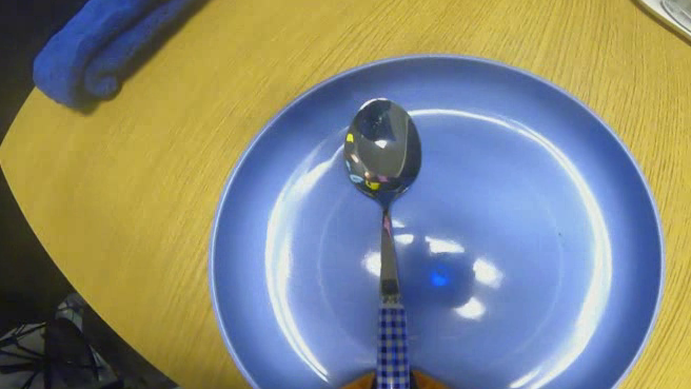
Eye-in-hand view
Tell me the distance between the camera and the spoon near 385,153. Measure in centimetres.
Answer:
14.3 centimeters
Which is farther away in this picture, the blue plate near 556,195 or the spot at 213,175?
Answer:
the spot at 213,175
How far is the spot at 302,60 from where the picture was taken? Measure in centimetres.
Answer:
18.7 centimeters
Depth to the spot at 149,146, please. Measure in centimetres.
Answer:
19.3 centimeters
